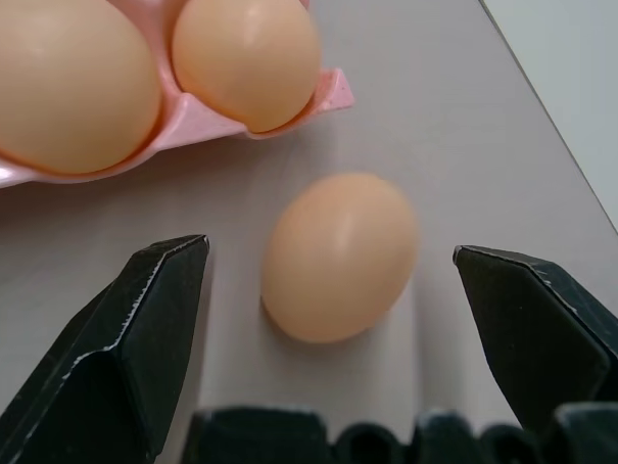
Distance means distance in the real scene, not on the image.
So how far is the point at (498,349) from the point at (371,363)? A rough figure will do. About 4cm
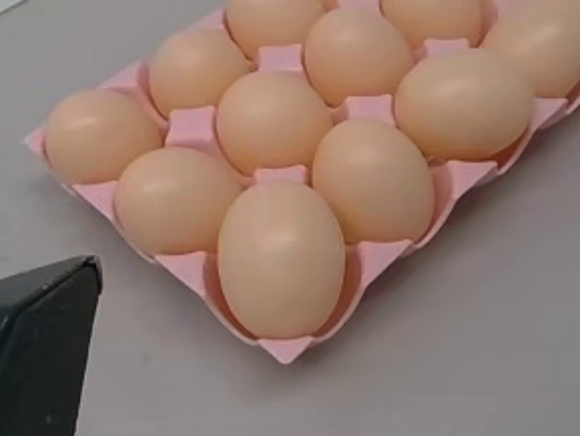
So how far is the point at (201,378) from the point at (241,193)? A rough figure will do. About 6cm
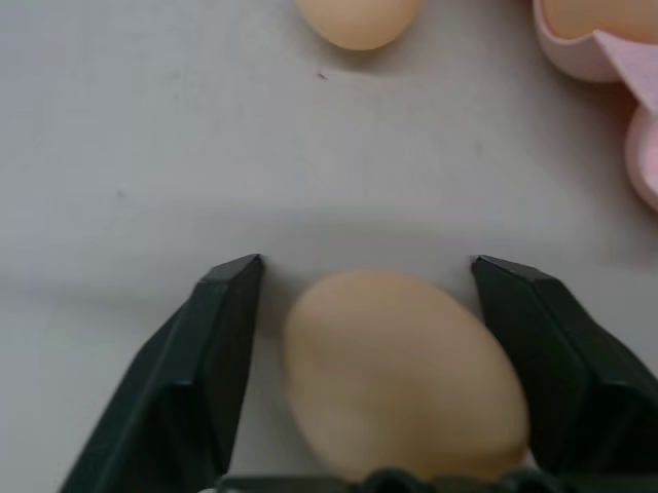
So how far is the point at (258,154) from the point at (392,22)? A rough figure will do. About 5cm
